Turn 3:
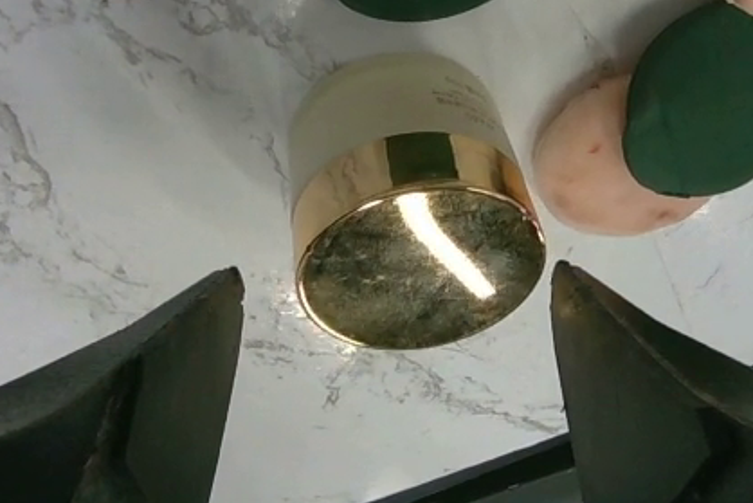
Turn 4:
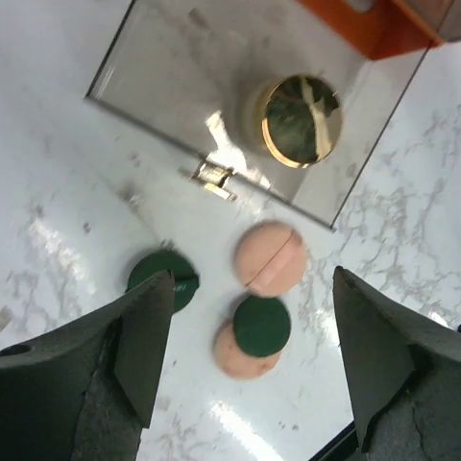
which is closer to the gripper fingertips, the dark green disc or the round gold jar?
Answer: The round gold jar
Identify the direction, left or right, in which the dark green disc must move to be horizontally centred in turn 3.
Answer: Left
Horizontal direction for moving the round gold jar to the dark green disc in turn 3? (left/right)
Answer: Right
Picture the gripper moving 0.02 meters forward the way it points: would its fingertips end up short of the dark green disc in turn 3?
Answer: Yes
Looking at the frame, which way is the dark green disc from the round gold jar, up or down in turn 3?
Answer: Up
